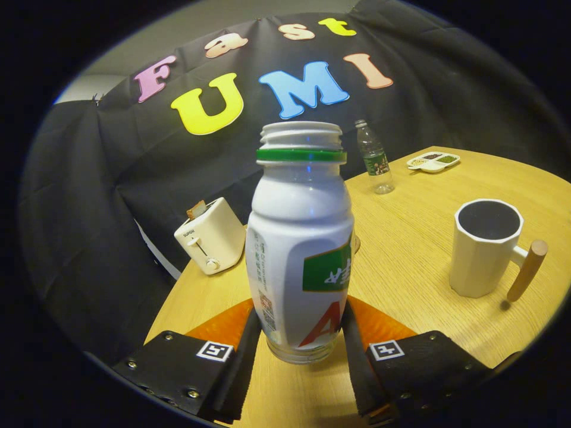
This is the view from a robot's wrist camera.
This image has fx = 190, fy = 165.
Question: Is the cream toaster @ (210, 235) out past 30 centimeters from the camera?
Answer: Yes

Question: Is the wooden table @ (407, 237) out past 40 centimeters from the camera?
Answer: No

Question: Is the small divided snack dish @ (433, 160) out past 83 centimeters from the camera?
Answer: No

